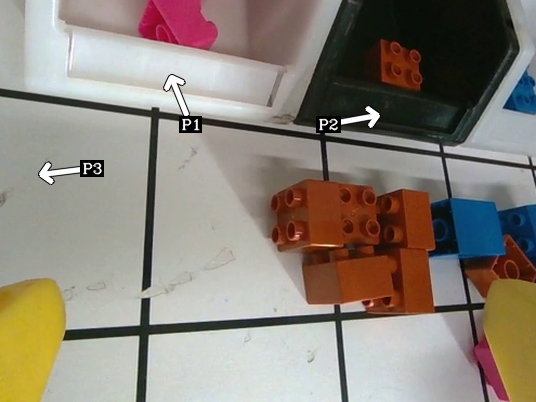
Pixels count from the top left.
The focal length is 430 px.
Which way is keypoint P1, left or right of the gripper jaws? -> Left.
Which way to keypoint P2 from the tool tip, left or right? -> Right.
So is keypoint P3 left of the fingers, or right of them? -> Left.
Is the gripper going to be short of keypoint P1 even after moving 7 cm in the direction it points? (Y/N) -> Y.
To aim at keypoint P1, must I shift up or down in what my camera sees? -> Up.
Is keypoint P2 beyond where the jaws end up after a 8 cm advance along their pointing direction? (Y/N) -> Y.
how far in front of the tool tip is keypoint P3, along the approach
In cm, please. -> Around 8.9 cm.
